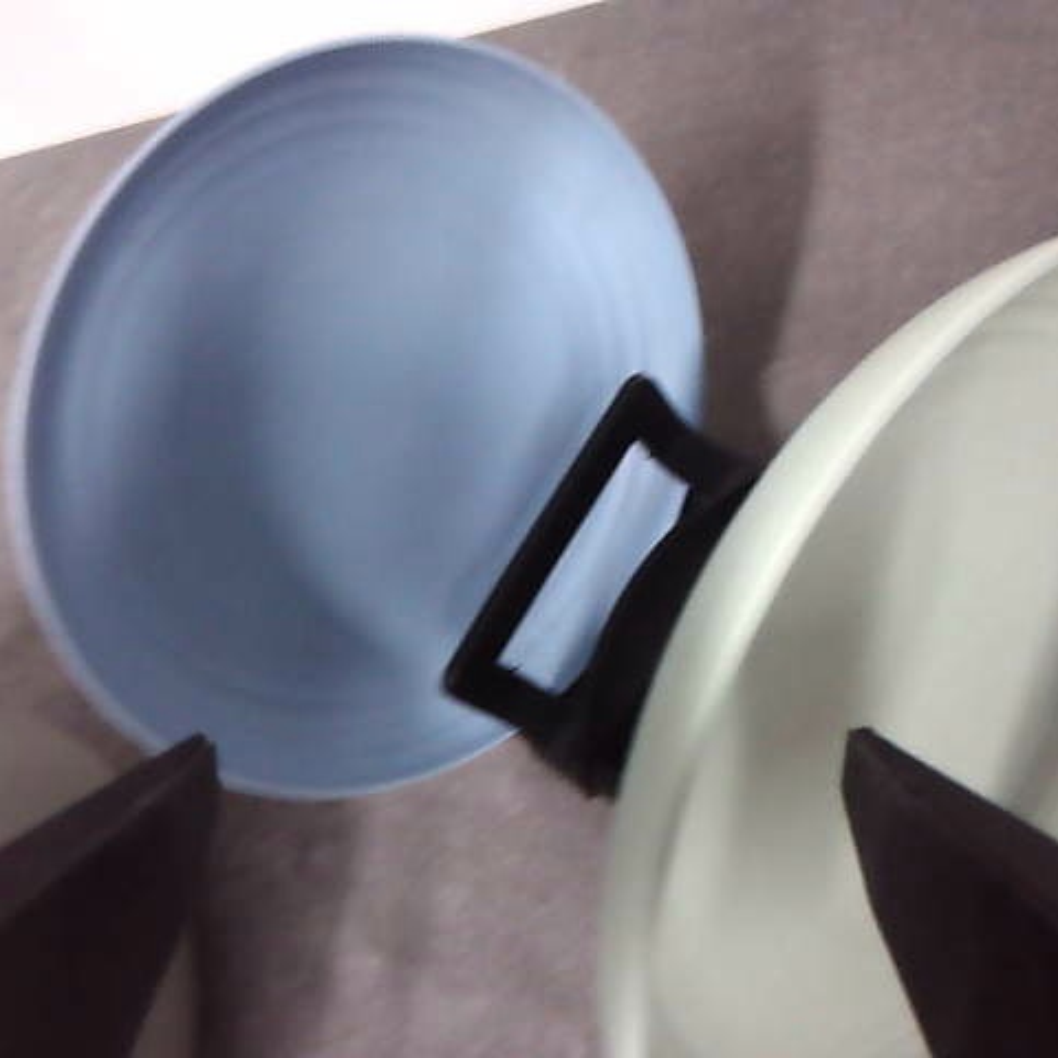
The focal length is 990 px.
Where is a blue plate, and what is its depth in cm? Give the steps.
Location: (340, 325)
Endpoints: (142, 740), (532, 69)
Size in pixels = √((532 - 142)² + (740 - 69)²) = 776 px
Physical size ≈ 19.1 cm
Distance from the camera = focal length · physical size / size in pixels = 990 · 19.1 / 776 = 24.4 cm
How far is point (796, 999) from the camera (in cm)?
18.9
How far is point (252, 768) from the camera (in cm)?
26.6
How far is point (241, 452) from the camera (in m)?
0.259
